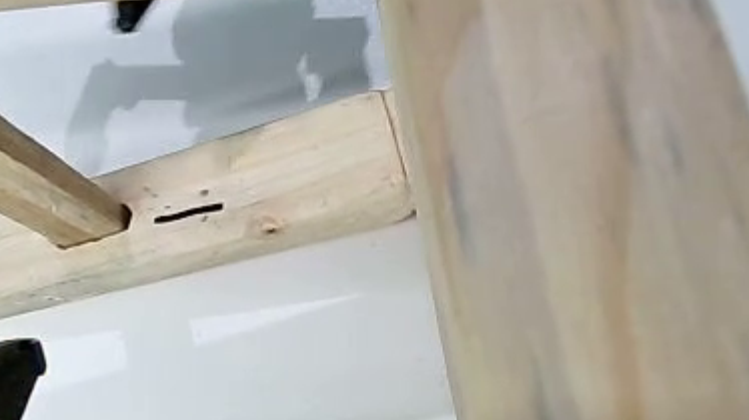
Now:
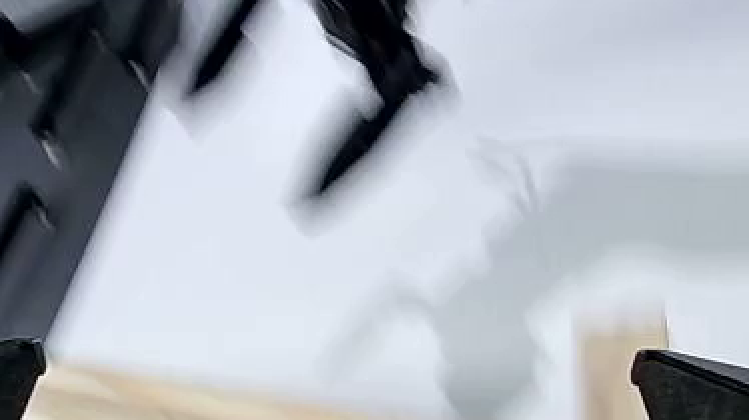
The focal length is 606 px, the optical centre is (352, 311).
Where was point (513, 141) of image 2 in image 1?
out of view
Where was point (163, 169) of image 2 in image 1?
out of view
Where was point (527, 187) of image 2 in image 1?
out of view
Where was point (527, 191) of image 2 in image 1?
out of view
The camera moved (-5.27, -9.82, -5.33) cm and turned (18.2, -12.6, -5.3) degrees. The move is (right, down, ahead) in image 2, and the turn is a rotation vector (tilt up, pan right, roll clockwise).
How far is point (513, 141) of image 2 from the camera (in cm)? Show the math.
Same point in image 1: out of view, so can't triangulate
Depth by eye: about 40.4 cm
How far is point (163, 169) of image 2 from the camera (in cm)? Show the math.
Same point in image 1: out of view, so can't triangulate
Depth by eye: about 57.8 cm
